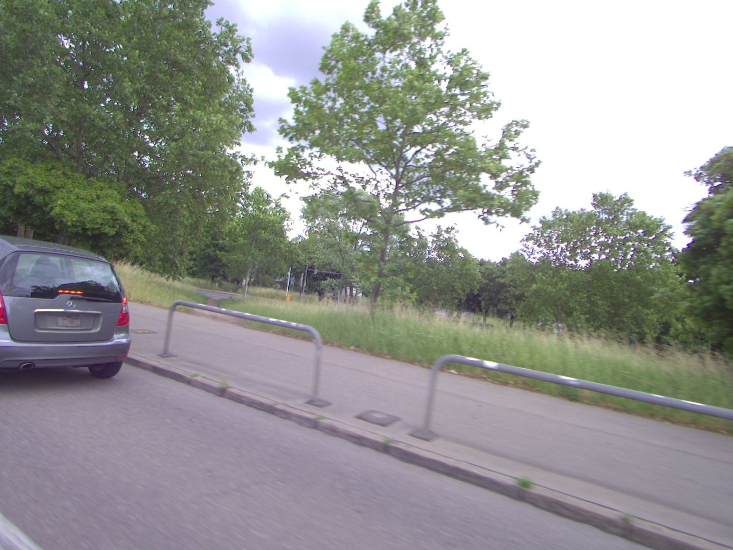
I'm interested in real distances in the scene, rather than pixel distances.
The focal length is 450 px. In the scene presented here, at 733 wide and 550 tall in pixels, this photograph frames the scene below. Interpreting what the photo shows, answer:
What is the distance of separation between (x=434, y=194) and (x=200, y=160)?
35.4 feet

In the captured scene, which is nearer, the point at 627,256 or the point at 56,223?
the point at 56,223

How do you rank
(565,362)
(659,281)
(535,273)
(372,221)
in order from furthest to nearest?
(535,273)
(659,281)
(372,221)
(565,362)

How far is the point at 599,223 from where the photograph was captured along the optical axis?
3950 cm

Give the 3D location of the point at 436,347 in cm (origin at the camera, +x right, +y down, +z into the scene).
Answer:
(146, 145, 939)

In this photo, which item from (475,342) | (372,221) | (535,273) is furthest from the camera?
(535,273)

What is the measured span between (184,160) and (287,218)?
24.1m

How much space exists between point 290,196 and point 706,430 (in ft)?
30.8

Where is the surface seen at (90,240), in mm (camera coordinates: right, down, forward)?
(-10869, -1312, 17550)

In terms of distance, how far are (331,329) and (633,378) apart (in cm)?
633

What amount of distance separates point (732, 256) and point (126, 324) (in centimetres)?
969

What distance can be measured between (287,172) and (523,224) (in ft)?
21.4

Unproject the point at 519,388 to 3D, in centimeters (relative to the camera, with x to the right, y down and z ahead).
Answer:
(265, 190, 784)

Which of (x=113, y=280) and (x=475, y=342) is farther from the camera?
(x=475, y=342)

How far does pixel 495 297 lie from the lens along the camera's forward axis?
6737 cm

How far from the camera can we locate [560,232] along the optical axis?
3842cm

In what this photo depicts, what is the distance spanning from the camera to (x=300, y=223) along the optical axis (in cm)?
5040

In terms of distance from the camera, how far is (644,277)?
34683 millimetres

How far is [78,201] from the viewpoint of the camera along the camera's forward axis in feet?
55.8

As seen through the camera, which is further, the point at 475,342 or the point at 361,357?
the point at 475,342

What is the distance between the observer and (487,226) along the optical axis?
1105 centimetres

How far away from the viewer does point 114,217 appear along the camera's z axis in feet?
55.4

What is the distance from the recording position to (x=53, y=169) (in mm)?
18074
